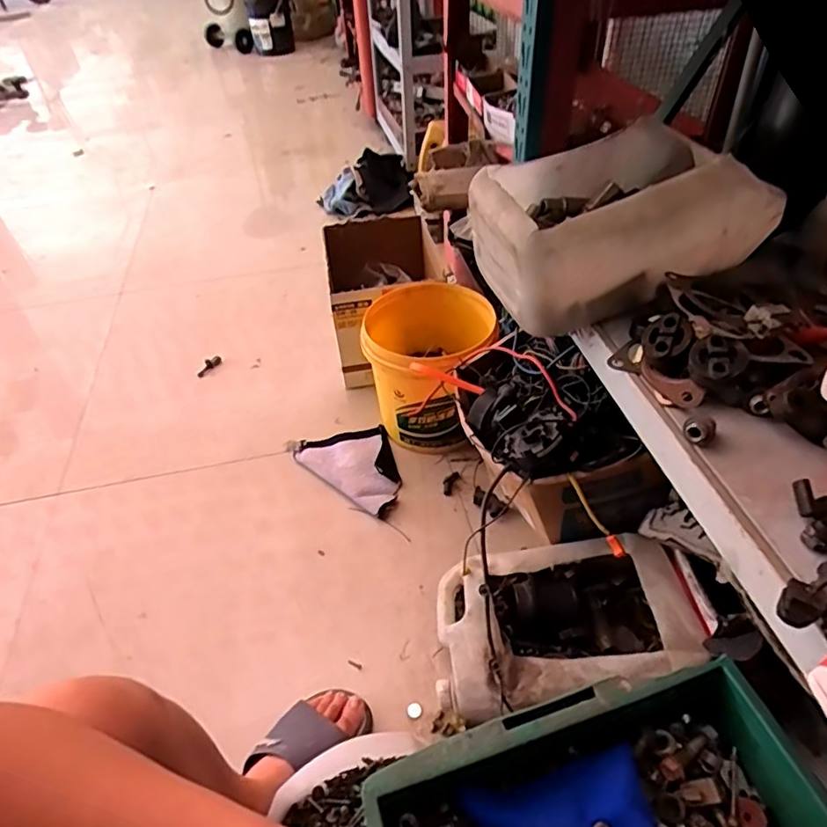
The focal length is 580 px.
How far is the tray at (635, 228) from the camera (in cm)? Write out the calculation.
Endpoints: (483, 278), (778, 187)
True span ≈ 40.3 cm
Span in pixels = √((778 − 483)² + (278 − 187)²) = 309 px
Depth = focal length × true span / span in pixels = 580 × 40.3 / 309 = 75.6 cm
